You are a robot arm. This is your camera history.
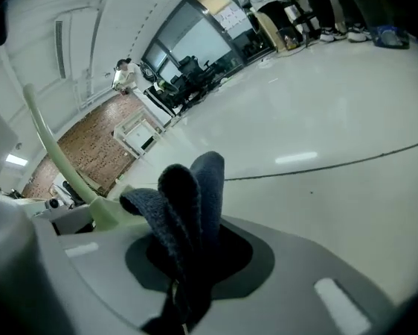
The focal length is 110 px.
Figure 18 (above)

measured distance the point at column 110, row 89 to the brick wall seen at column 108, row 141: 2.09 m
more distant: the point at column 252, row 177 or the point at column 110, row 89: the point at column 110, row 89
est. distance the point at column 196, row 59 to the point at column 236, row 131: 3.35 m
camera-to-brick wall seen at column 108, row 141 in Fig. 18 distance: 3.08 m
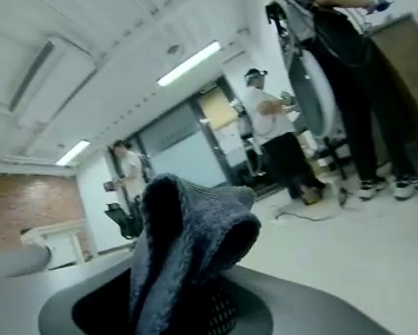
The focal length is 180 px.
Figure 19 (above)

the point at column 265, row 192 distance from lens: 3.34 m
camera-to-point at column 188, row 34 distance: 2.62 m
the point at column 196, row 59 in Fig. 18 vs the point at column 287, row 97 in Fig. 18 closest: the point at column 287, row 97 in Fig. 18
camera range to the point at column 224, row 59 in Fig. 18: 2.22 m
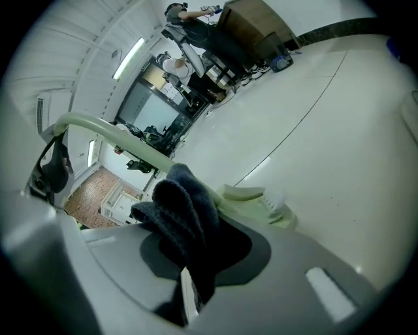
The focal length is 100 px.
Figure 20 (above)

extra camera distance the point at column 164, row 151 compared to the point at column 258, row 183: 3.00 m
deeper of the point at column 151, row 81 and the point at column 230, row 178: the point at column 151, row 81
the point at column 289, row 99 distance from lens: 0.28 m
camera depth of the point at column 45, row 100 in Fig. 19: 1.90 m
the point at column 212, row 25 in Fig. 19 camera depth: 2.62 m
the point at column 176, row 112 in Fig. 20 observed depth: 3.02 m
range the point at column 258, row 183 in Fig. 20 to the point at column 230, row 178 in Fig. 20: 0.10 m
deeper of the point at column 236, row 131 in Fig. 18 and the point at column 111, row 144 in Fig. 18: the point at column 111, row 144 in Fig. 18
